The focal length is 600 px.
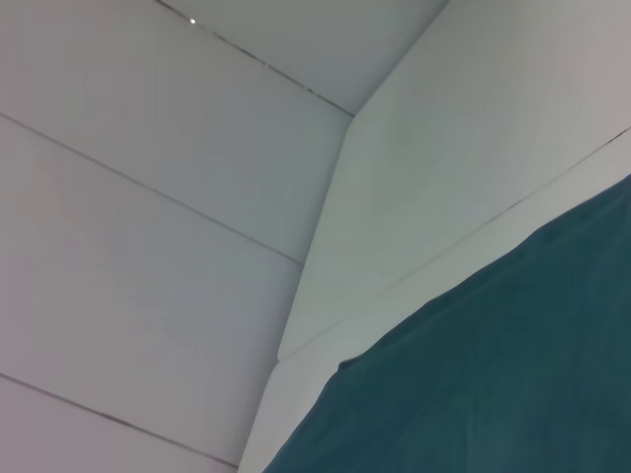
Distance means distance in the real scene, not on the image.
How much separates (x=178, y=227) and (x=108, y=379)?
0.291m

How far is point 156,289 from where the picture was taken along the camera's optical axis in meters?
1.025

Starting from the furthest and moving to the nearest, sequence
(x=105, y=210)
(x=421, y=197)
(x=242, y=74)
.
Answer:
(x=242, y=74), (x=105, y=210), (x=421, y=197)

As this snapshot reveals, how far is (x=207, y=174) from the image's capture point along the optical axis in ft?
3.759

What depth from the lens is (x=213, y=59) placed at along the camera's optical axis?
1231mm

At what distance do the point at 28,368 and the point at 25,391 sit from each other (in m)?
0.034

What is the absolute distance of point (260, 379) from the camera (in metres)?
1.045

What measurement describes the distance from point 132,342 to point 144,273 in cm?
12.0

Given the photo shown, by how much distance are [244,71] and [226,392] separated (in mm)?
658

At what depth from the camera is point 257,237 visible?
1.149 m

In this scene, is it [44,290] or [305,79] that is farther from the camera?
[305,79]

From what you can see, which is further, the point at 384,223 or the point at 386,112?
the point at 386,112

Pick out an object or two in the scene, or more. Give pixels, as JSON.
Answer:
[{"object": "blue shirt", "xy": [492, 384]}]

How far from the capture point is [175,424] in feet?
3.139

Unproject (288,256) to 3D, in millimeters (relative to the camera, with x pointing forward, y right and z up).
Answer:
(1167, -65, -34)

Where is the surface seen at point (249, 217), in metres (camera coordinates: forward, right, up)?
(1.158, -0.139, 0.043)

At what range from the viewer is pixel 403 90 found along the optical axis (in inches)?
42.32

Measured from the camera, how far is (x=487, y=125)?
2.206ft
